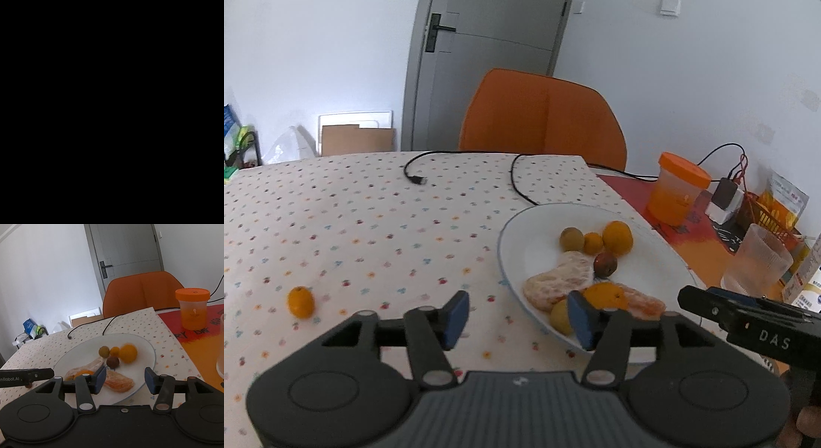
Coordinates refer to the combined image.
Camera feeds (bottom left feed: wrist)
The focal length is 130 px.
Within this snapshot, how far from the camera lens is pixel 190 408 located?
0.047 m

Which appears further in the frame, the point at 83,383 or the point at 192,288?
the point at 192,288

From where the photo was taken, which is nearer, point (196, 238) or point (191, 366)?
point (191, 366)

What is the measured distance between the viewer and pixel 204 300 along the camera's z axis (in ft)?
0.846

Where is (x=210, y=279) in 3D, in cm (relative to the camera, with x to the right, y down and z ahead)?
(67.0, -40.3, 64.2)

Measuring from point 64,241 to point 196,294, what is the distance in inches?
70.64

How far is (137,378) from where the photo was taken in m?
0.206

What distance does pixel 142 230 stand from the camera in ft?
4.039

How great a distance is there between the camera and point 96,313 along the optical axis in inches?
68.87

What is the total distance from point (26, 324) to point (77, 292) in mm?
916

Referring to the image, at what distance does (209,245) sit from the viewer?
0.497m

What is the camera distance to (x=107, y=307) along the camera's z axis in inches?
26.32

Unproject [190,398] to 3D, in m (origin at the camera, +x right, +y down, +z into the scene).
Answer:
(0.042, 0.035, 0.056)

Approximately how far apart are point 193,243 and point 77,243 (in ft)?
4.503

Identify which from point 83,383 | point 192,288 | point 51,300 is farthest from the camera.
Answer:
point 51,300

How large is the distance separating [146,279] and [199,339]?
0.530 m

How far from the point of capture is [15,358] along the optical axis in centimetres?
46.5
